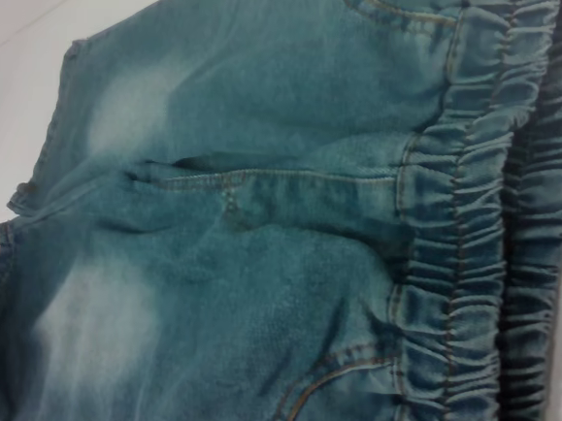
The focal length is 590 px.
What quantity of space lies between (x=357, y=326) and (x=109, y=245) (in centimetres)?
24.2

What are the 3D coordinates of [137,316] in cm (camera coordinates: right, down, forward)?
(-9.7, 7.2, 39.7)

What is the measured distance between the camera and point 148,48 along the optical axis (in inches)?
19.15

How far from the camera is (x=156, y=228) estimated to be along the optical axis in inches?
15.71

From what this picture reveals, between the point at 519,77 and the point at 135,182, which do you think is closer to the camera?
the point at 519,77

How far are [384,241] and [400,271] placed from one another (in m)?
0.02

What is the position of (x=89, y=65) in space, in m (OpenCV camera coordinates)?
(-0.186, -0.142, 0.577)

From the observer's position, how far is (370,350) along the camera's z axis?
0.843ft

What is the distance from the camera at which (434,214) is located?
246mm

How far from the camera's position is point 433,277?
24.3cm

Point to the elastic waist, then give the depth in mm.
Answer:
(469,248), 234 mm

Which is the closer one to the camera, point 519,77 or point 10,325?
point 519,77

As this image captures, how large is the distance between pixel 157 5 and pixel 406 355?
37.0 cm

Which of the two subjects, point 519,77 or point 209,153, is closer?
point 519,77

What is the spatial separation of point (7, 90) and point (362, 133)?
62.6 centimetres

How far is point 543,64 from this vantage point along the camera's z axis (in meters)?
0.23

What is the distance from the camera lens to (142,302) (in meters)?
0.40

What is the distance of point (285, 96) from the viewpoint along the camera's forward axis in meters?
0.33
